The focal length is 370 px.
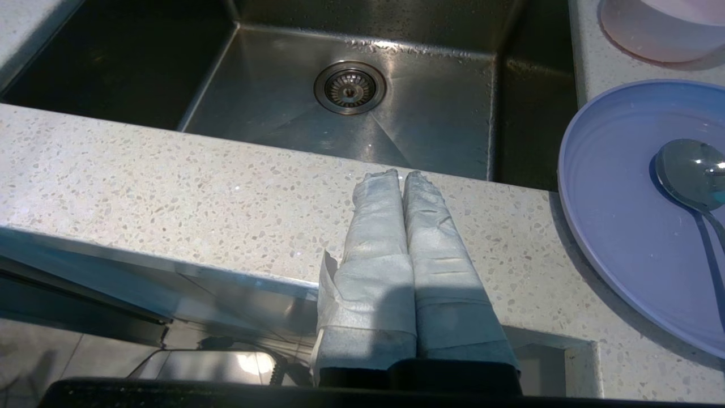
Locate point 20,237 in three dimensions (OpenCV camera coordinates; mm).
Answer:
(-246, 23, 260)

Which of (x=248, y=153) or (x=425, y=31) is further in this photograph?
(x=425, y=31)

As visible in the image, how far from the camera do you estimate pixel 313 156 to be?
0.276m

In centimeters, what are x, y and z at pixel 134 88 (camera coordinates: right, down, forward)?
(-29.8, -15.3, 47.3)

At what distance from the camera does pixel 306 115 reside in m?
0.582

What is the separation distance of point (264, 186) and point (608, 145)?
0.251 metres

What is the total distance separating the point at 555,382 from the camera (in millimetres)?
235

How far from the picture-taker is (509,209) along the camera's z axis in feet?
0.815

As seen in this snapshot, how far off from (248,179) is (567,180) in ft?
0.723

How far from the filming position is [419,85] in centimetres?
61.0

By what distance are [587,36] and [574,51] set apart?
0.015m

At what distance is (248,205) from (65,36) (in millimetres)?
315

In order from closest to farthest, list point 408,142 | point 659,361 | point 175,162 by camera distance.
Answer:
point 659,361, point 175,162, point 408,142

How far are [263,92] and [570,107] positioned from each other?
0.462m

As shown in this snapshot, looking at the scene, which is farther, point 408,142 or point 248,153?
point 408,142

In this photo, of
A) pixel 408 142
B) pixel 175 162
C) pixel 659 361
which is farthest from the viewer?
pixel 408 142

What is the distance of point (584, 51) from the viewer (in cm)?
32.3

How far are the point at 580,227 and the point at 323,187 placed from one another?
0.167 metres

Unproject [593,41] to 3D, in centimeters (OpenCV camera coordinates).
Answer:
(20.8, -14.8, 32.7)

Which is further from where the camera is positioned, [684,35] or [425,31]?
[425,31]

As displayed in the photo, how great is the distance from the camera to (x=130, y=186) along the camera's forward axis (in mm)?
266

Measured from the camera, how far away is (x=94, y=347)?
3.139 feet

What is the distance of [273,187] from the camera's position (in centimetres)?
26.4
